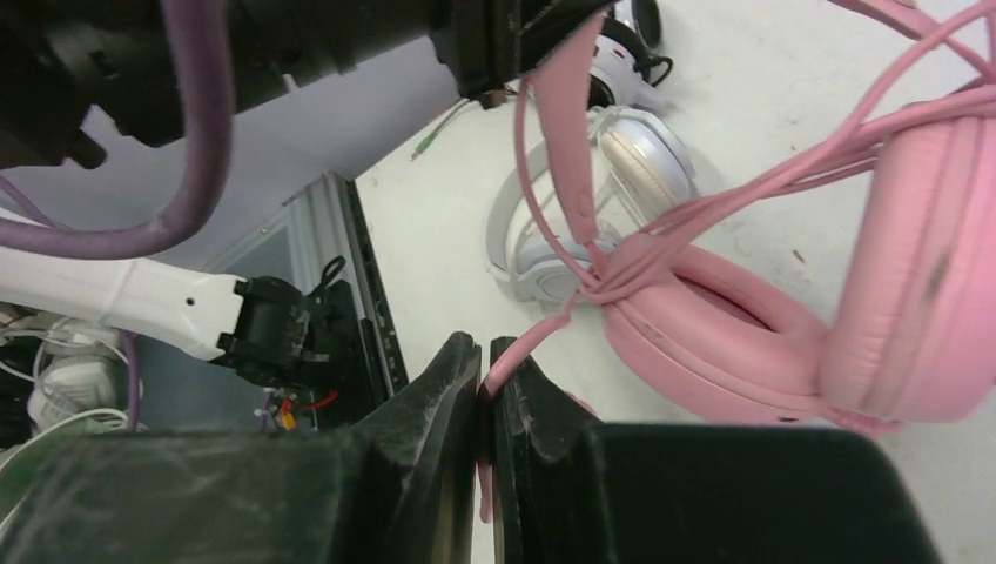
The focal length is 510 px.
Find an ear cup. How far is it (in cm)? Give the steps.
Location: (910, 351)
Opposite edges: (908, 131), (908, 418)
Span in the image = 418 - 131 = 287 px
Physical span ~ 9.2 cm
Depth = focal length * physical span / span in the image = 510 * 9.2 / 287 = 16.3 cm
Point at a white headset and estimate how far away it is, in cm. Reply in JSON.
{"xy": [641, 147], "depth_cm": 39.4}
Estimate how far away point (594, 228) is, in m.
0.282
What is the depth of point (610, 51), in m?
0.435
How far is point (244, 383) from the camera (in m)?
0.615
